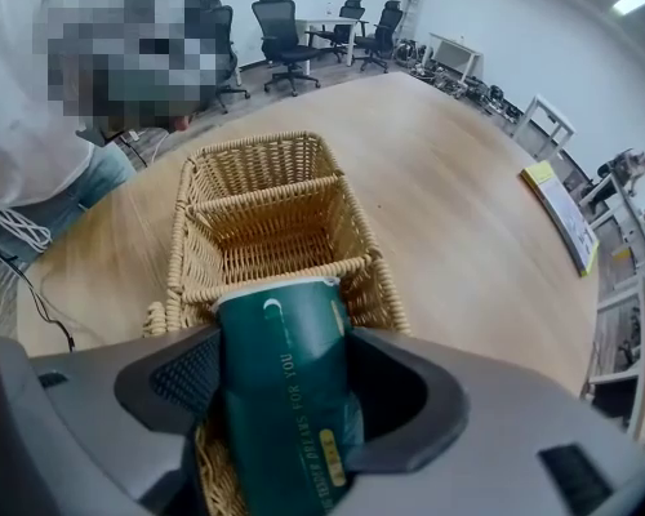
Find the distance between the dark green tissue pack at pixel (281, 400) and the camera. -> In camera coordinates, the dark green tissue pack at pixel (281, 400) has a depth of 76 mm.
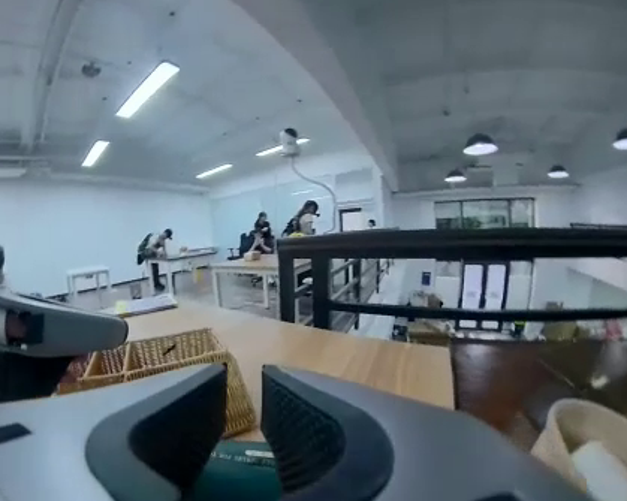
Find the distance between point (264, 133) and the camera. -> In camera coordinates, point (264, 133) has a depth of 5070 mm.
